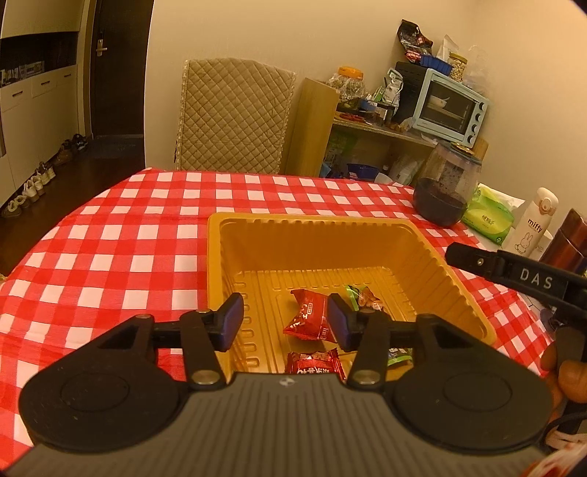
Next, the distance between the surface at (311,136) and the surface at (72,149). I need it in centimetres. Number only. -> 238.2
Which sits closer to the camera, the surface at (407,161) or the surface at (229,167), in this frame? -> surface at (229,167)
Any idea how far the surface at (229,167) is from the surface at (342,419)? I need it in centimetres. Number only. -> 110.9
